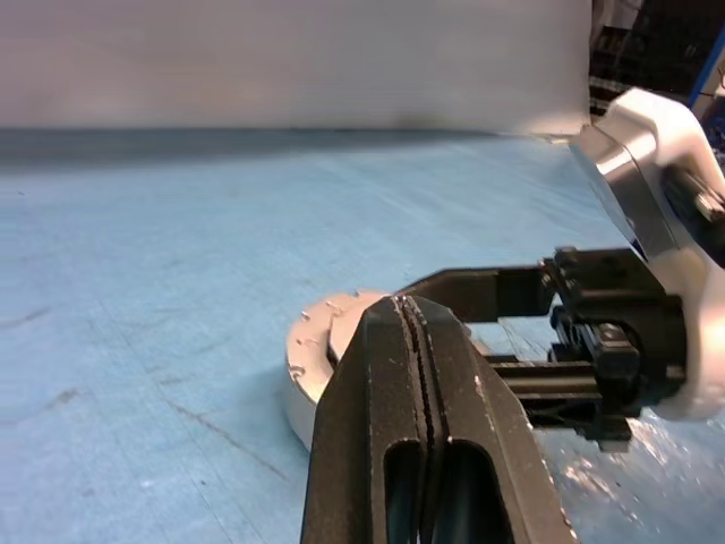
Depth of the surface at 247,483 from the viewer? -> Around 18.0 centimeters.
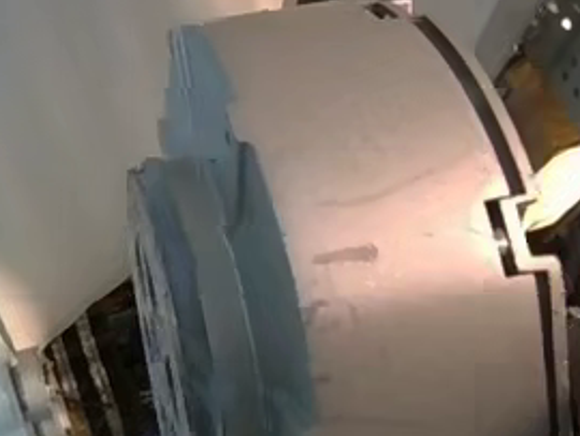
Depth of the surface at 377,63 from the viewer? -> Around 10.4 centimeters.
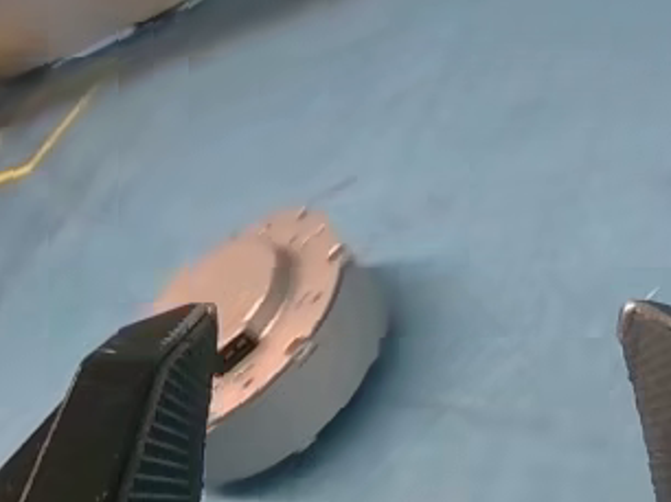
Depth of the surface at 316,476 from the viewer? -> Around 25.9 centimeters.
